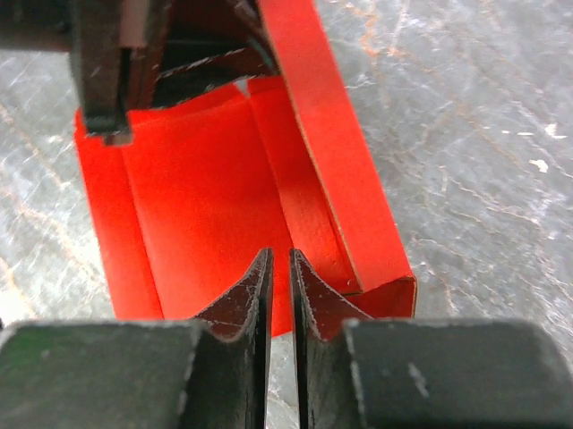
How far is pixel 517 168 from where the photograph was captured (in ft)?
0.741

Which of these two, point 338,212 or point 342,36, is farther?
point 342,36

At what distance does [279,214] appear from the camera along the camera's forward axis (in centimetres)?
21.1

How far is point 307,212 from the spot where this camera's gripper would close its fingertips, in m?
0.064

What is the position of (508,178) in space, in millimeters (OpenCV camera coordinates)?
(146, -24, 225)

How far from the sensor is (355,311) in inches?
3.26

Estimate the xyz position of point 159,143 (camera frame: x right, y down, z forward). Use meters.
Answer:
(-0.076, -0.043, 0.211)

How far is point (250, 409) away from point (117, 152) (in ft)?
0.600

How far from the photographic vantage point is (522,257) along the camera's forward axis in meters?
0.221

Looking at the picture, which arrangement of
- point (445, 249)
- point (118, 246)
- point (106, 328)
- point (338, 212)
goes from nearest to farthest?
point (106, 328), point (338, 212), point (118, 246), point (445, 249)

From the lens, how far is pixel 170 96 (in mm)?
153

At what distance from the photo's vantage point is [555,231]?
222 mm

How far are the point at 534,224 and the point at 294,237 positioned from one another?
15.6 centimetres

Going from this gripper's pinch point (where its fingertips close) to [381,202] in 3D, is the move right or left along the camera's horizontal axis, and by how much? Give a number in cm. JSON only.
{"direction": "right", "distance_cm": 3.5}

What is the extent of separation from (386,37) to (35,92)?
239 millimetres

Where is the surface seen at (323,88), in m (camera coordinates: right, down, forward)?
(0.014, -0.046, 0.127)

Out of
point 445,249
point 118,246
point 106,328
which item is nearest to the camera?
point 106,328

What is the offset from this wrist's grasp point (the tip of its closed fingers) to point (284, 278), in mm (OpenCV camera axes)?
(2, 19, 59)

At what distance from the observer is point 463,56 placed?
0.232 meters

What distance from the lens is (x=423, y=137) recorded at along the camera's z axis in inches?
8.98

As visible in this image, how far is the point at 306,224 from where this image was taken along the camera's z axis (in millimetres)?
208

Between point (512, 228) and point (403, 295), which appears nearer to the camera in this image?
point (403, 295)

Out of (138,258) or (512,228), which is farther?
(512,228)

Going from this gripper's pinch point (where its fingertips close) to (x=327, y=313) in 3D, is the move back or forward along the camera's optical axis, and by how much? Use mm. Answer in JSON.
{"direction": "back", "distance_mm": 67}

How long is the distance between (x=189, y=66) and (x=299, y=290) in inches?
3.87

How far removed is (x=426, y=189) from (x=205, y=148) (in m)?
0.142
